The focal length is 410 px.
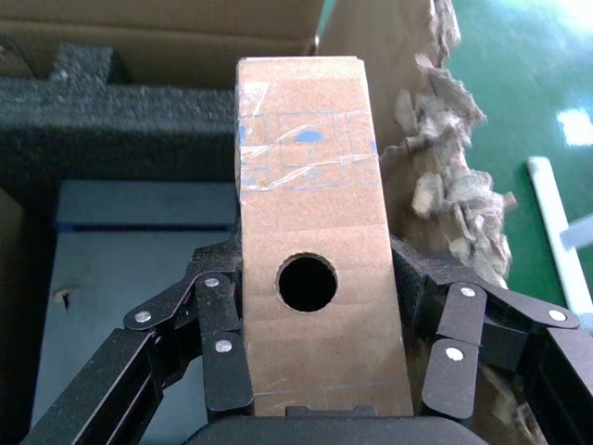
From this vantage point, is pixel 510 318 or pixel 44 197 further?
pixel 44 197

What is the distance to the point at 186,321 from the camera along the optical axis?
0.11m

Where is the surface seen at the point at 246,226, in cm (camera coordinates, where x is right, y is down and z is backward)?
(-1.6, 0.1, -13.0)

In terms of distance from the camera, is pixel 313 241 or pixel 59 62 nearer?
pixel 313 241

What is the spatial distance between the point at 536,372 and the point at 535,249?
1329 mm

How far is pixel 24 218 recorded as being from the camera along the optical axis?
372 millimetres

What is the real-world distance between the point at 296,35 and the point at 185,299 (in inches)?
11.37

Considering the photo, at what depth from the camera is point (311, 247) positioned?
130mm

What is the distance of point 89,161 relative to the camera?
32.2 centimetres

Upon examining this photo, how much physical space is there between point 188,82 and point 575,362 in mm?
357

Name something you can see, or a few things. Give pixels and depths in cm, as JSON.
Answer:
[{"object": "box", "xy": [310, 250], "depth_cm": 12.9}]

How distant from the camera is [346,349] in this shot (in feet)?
0.40

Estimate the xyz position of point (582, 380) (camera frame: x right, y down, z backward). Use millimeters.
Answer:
(57, 32, -81)

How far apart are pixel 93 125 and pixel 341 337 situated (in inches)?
10.10

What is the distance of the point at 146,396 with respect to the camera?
0.09m

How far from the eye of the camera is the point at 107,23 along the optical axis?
0.31 metres

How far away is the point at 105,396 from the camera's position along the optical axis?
77 mm

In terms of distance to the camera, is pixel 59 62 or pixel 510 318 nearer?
pixel 510 318
